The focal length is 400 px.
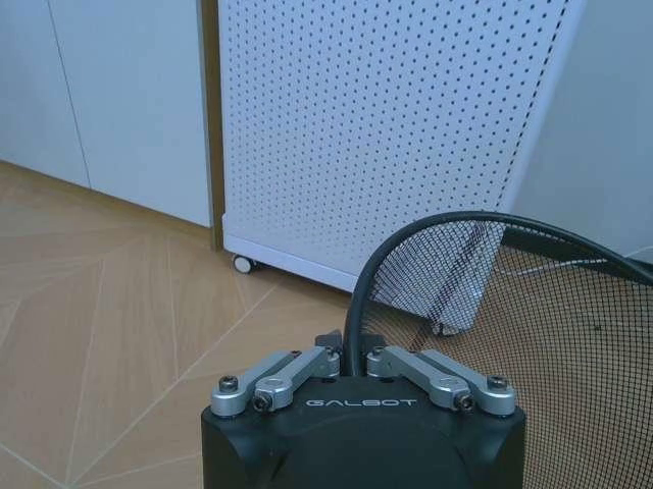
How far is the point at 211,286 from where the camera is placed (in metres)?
0.883

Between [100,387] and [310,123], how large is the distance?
55.5 cm

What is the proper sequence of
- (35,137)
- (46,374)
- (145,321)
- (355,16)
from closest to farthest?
(355,16)
(46,374)
(145,321)
(35,137)

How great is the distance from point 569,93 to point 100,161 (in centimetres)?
117.0

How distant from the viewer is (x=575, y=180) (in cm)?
103.0

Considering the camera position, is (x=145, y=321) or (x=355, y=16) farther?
(x=145, y=321)

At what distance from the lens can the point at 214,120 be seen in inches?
32.72

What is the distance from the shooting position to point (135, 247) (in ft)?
3.247

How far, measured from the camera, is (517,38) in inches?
20.37

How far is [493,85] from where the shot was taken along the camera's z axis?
0.552 metres

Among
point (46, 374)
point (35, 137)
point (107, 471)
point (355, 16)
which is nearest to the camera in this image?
point (107, 471)

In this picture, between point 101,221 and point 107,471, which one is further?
point 101,221

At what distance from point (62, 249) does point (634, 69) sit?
4.535 feet

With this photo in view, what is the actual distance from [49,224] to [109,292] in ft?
1.239

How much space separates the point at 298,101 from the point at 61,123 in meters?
0.712

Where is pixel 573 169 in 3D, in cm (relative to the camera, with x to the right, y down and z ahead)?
(63.1, -20.4, 102.1)

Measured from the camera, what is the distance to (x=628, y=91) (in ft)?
2.971

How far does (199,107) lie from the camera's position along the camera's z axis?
2.655 ft

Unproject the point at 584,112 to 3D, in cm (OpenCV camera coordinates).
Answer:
(61.8, -33.0, 95.8)

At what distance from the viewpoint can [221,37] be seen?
2.261 feet

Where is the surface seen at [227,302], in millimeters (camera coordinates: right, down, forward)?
(-214, 112, 844)

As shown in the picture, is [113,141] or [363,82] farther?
[113,141]

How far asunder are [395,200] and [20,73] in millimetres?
997
